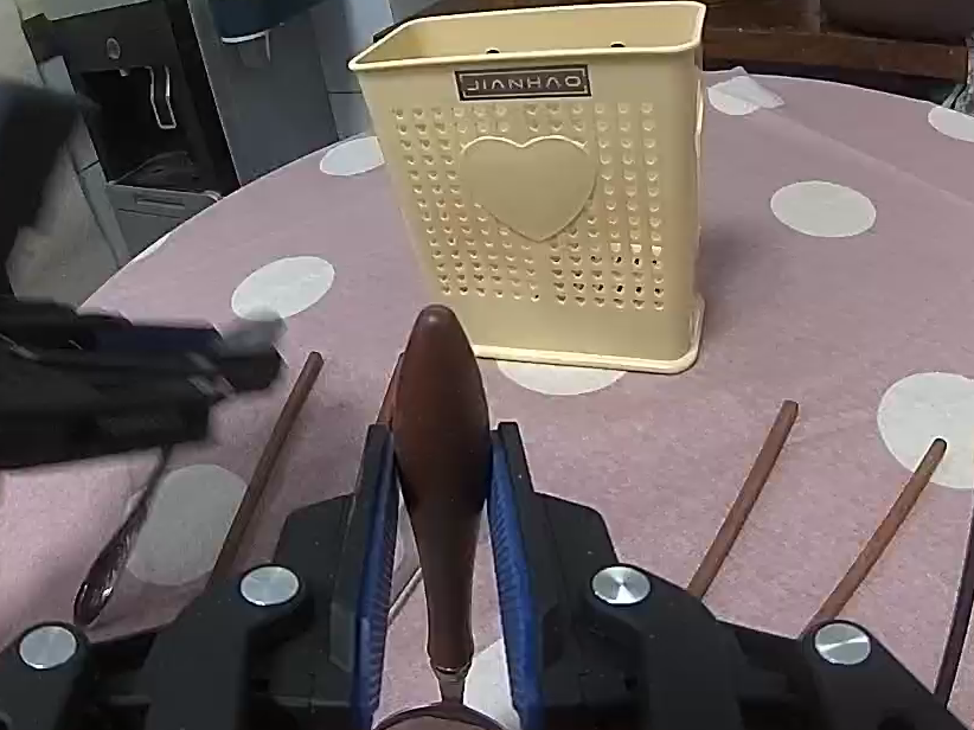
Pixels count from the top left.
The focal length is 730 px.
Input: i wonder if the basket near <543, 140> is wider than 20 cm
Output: no
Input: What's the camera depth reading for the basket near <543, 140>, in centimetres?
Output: 28.1 cm
